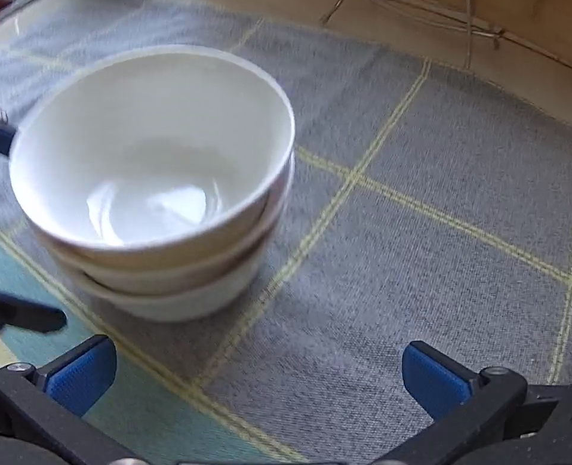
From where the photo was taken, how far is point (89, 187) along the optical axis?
18.2cm

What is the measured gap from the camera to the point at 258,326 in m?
0.201

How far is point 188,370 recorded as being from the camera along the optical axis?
0.187 metres

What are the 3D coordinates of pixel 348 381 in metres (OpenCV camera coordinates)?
(0.028, 0.064, 0.185)

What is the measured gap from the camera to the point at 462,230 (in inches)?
9.34

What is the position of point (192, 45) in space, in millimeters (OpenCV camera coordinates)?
(-78, -160, 350)

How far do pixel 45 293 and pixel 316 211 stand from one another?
0.501ft

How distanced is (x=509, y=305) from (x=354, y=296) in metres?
0.083

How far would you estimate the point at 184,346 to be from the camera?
194mm

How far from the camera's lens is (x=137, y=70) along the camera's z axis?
0.183m

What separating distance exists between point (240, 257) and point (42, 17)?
45.5cm

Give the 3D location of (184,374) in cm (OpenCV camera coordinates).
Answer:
(-4.4, 6.2, 18.6)

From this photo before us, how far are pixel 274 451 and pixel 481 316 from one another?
118 millimetres

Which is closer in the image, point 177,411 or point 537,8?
point 177,411

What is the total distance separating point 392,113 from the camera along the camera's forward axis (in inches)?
11.70

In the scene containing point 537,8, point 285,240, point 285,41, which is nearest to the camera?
point 285,240

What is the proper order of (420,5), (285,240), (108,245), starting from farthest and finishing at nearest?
(420,5) → (285,240) → (108,245)

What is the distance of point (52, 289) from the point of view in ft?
0.690

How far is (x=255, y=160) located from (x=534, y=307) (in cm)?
16.1

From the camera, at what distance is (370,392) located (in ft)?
0.597

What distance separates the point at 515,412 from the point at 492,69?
350 millimetres

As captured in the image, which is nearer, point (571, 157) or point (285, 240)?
point (285, 240)
